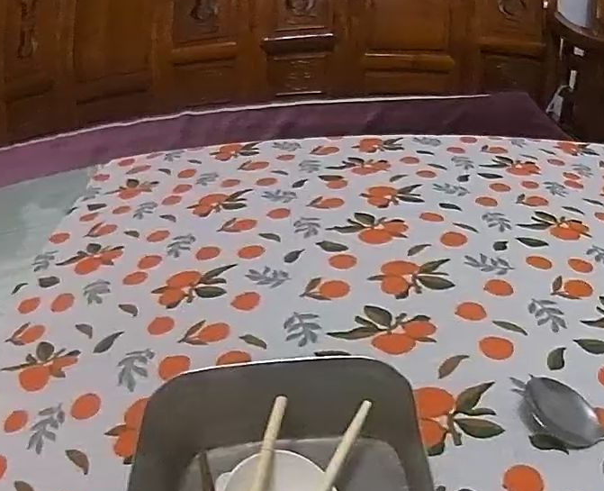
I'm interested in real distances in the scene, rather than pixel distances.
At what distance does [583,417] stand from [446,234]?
22.1 centimetres

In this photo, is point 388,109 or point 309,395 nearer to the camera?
point 309,395

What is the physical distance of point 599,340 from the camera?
0.321 meters

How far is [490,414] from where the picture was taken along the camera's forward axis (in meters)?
0.277

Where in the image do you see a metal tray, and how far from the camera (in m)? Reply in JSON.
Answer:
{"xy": [280, 373], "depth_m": 0.253}

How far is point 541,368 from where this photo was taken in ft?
0.994

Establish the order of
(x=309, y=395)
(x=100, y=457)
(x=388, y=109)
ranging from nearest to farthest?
1. (x=309, y=395)
2. (x=100, y=457)
3. (x=388, y=109)

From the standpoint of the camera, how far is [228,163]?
0.626 metres

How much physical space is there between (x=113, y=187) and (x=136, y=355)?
1.029 feet

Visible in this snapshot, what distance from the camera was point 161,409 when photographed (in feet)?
0.796

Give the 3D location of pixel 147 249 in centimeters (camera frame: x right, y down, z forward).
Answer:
(-13.6, -0.2, 47.4)

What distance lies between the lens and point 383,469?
0.823 ft

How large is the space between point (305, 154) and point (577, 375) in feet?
1.343

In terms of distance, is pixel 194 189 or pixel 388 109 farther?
pixel 388 109

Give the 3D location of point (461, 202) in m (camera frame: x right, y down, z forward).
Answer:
(0.146, -0.043, 0.503)

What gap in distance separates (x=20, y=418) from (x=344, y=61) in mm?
1089

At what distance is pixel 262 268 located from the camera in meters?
0.425

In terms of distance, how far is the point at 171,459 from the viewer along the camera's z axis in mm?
248
